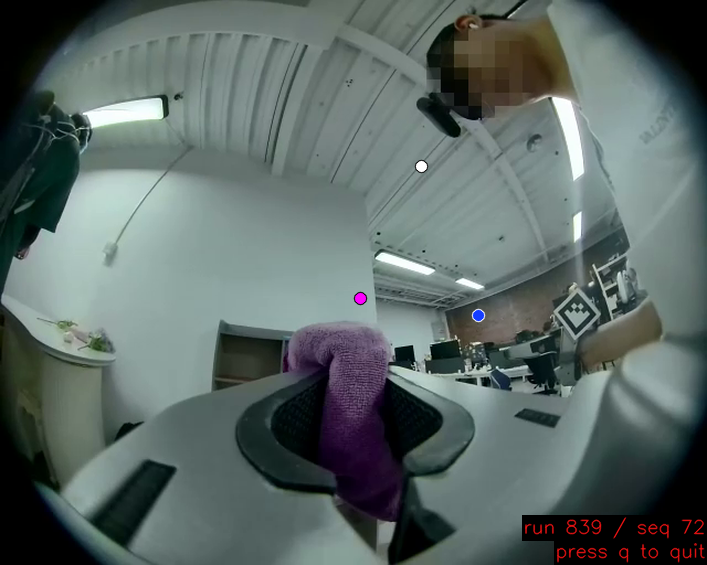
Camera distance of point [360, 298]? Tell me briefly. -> In camera coordinates, point [360, 298] has a depth of 1.24m.
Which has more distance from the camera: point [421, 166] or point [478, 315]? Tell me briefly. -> Between point [478, 315] and point [421, 166], the more distant from the lens is point [478, 315].
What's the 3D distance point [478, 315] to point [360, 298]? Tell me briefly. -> The distance from point [478, 315] to point [360, 298] is 5.13m.
